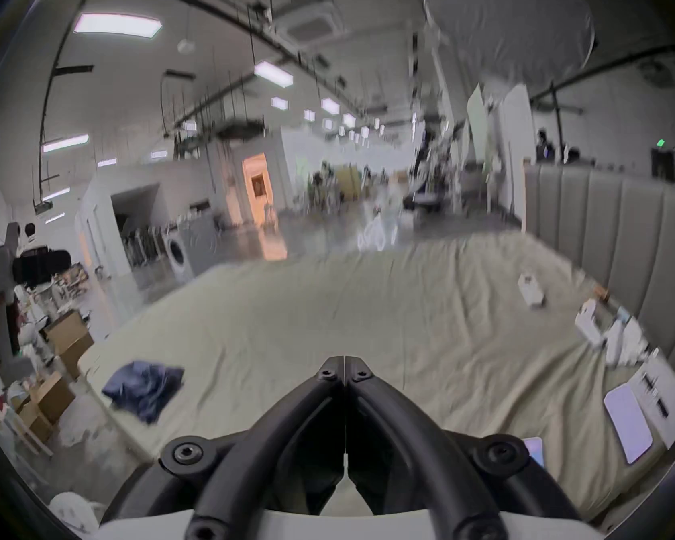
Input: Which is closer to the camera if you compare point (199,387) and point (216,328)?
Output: point (199,387)
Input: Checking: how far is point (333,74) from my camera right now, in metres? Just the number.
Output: 6.08
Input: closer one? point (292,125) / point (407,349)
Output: point (407,349)
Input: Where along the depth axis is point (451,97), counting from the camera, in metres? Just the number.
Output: 4.19
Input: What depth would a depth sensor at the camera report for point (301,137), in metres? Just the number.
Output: 7.08
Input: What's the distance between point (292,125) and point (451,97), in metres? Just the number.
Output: 5.30
